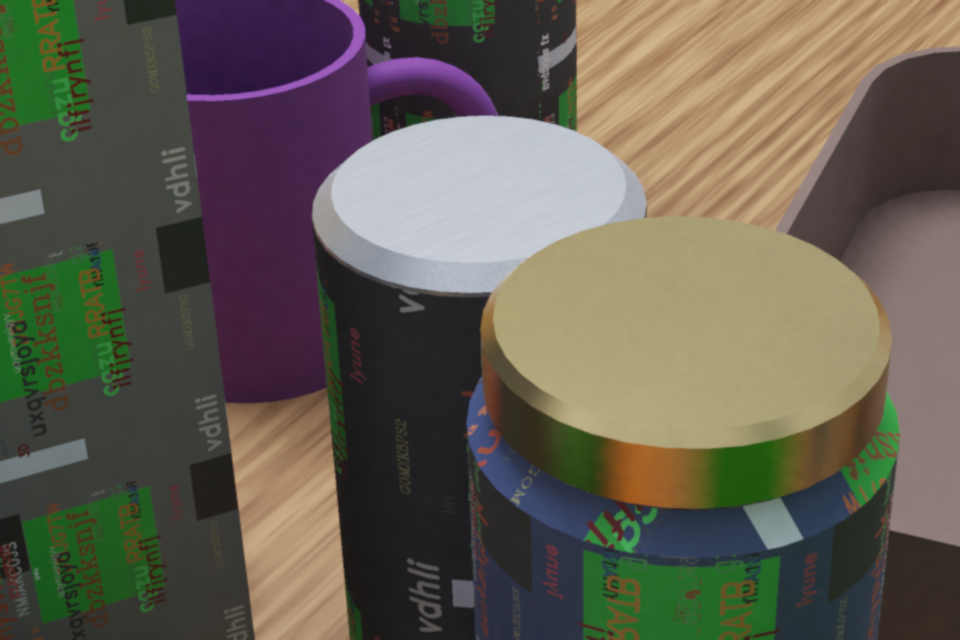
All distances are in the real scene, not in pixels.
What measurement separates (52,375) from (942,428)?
0.262 metres

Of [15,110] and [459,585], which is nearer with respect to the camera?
[15,110]

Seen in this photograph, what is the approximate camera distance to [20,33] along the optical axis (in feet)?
0.986

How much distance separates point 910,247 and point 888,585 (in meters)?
0.196

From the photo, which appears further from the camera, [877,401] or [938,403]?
[938,403]

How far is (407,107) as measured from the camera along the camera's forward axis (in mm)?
580

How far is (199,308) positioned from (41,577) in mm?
60

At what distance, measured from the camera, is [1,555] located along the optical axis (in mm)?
348

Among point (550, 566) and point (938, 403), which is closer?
point (550, 566)

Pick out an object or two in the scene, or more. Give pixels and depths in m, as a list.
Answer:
- jar (681, 440): 0.279 m

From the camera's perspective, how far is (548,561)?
0.297 m

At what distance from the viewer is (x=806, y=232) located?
524 mm

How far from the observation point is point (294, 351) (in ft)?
1.728

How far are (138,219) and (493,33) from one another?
0.253m

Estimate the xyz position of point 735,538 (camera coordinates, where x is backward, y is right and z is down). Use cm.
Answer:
(-28.7, 3.8, 3.2)

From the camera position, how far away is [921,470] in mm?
495

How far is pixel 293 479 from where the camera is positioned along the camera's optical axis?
1.655 feet

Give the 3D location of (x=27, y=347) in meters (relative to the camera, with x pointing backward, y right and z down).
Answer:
(-0.329, -0.076, 0.005)
